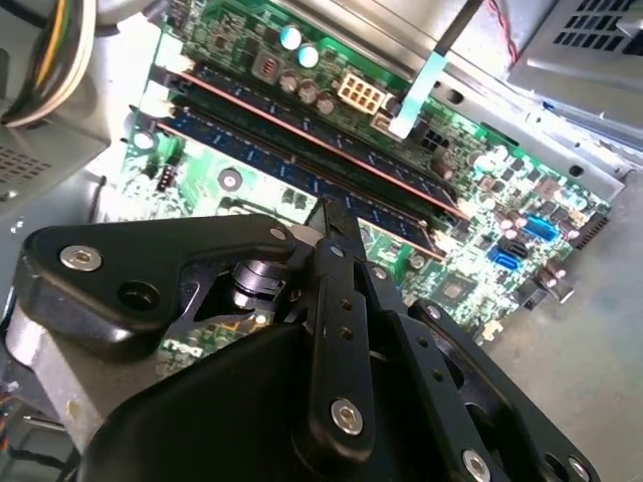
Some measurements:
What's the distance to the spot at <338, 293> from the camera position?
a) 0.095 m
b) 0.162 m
a
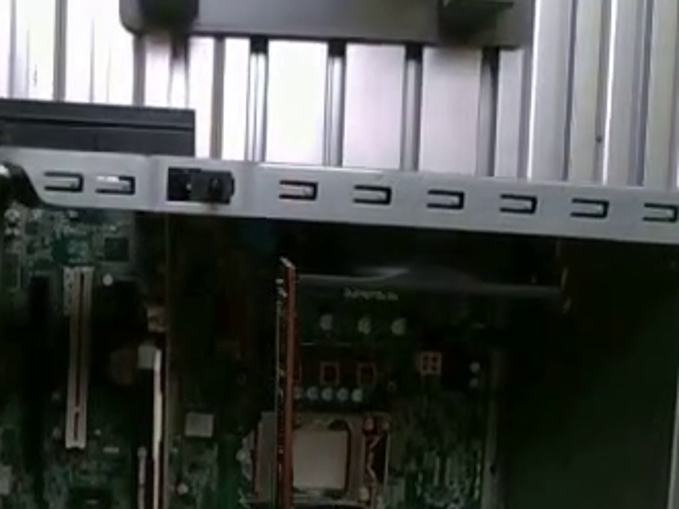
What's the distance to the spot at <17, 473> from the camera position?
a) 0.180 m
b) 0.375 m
b
